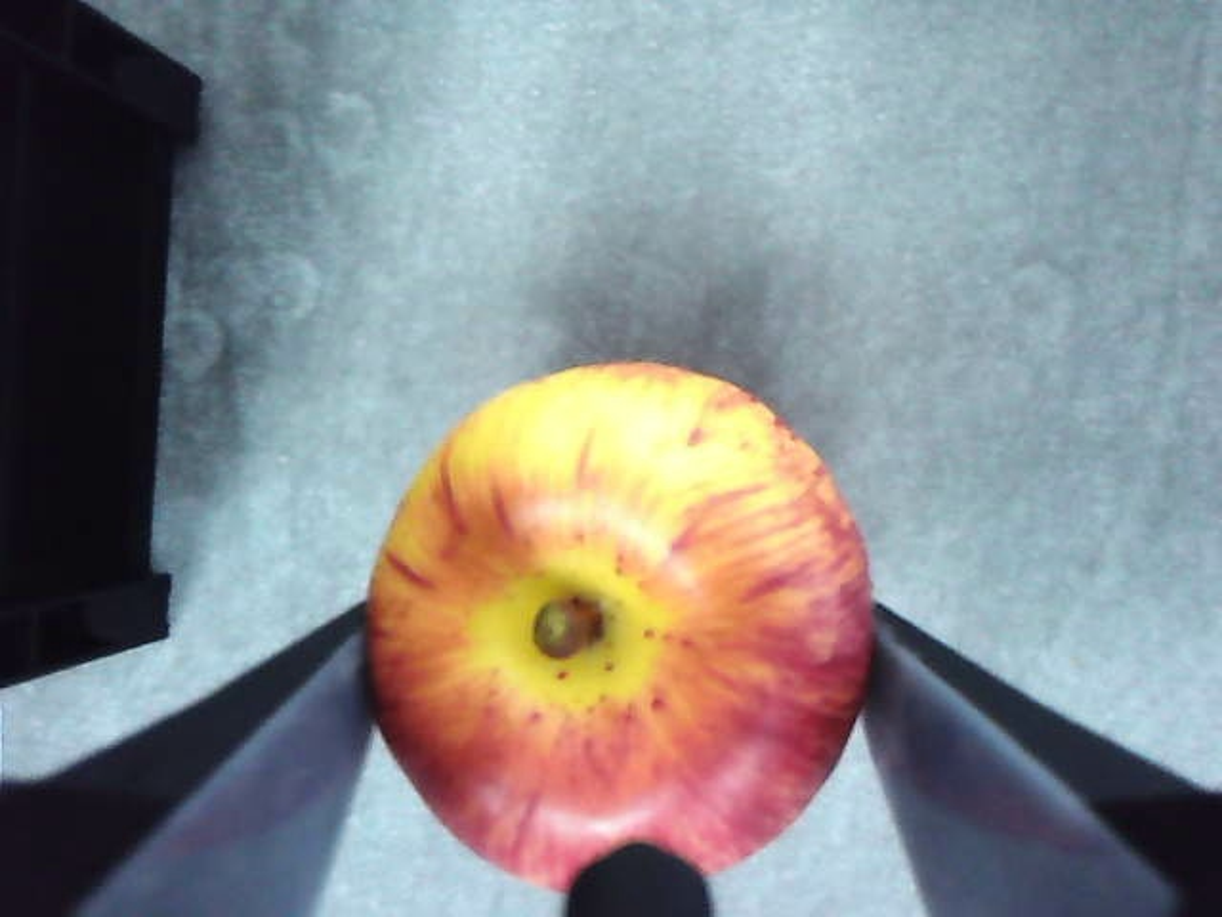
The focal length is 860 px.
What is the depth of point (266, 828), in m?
0.092
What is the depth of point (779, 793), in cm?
10.4
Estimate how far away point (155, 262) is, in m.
0.178
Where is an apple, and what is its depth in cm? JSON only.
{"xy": [621, 639], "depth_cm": 10.4}
